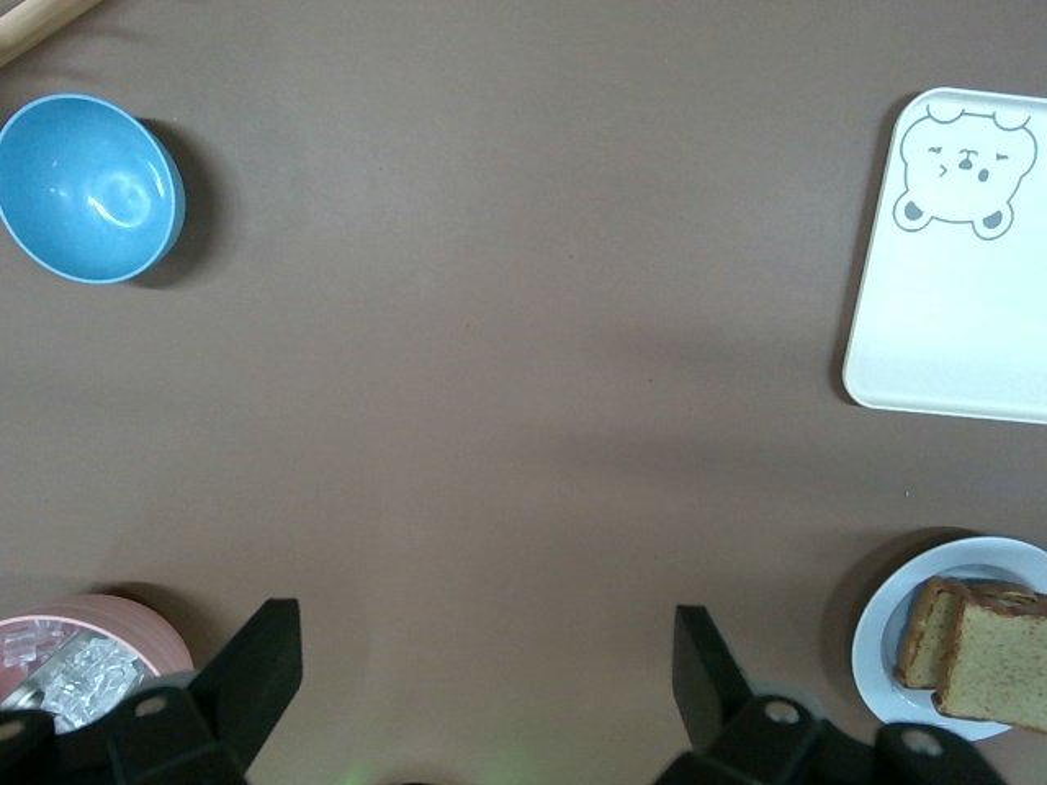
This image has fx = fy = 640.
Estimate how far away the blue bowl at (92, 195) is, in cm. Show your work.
Real size ~ 13.7 cm
Edge pixels: (92, 97), (92, 282)
Size in the image = 282 - 97 = 185 px
Distance = focal length * real size / size in the image = 640 * 13.7 / 185 = 47.4 cm
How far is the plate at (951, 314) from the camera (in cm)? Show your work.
Real size ~ 27.2 cm
Edge pixels: (943, 414), (971, 92)
Size in the image = sqrt((971 - 943)**2 + (414 - 92)**2) = 323 px
Distance = focal length * real size / size in the image = 640 * 27.2 / 323 = 53.9 cm
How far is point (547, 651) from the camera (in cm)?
62.2
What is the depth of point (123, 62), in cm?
49.7
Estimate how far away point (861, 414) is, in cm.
57.5
